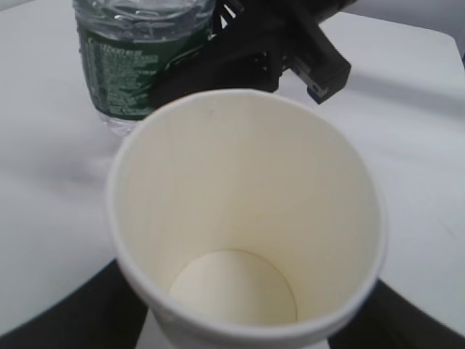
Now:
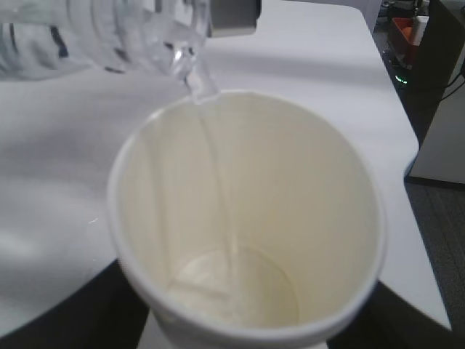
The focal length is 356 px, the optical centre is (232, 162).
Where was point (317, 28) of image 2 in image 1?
[405, 48]
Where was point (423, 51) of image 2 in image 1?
out of view
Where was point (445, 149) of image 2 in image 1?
out of view
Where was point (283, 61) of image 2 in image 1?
[366, 76]
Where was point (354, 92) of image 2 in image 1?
[436, 118]
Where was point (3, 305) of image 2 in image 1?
[87, 250]
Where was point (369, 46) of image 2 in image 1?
[459, 74]
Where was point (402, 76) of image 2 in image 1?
out of view
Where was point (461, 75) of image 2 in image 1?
out of view
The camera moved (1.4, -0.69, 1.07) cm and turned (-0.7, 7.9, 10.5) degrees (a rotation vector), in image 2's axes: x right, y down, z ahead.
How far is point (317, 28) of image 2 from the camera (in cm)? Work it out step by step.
Match in image 1: (405, 48)
Lens distortion: small
With the camera's turn undone = (405, 48) rotated by (0.7, -7.9, -10.5) degrees = (326, 25)
Shift in x = 326 - 317 = 9 px, too small to triangulate
Estimated depth ≈ 46.9 cm
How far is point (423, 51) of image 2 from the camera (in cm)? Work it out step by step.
Match in image 1: out of view, so can't triangulate
Estimated depth ≈ 112.9 cm
